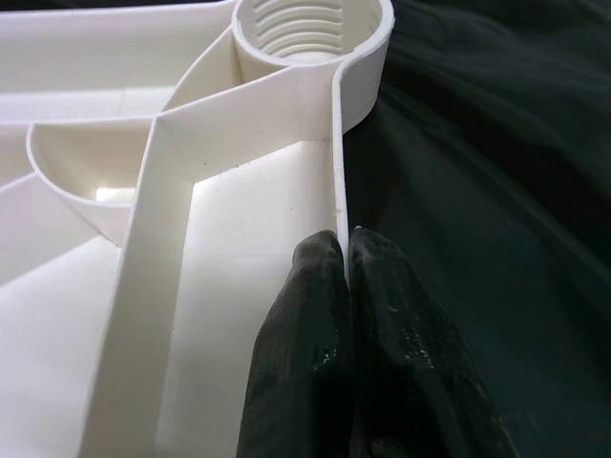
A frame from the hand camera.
### Tell me the distance between the camera and the round threaded socket at (310, 29). Use centimeters.
18.6

### Need the farther of pixel (374, 337) and pixel (52, 194) from the camera.
pixel (52, 194)

### Depth reading at pixel (70, 147)? Use centimeters.
15.3

